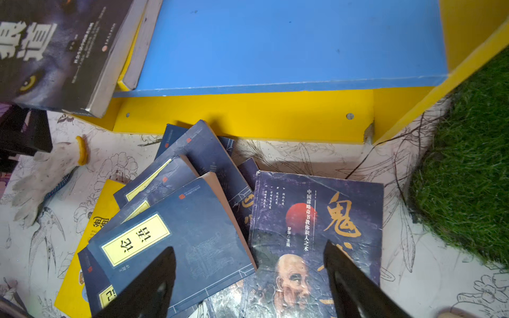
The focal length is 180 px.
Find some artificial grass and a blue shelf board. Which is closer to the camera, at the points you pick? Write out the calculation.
Artificial grass: pixel (460, 179), depth ≈ 20.7 cm
Blue shelf board: pixel (227, 47), depth ≈ 17.9 cm
Depths: 17.9 < 20.7
Answer: blue shelf board
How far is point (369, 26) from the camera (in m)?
0.143
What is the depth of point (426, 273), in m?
0.205
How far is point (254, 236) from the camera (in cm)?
23.8
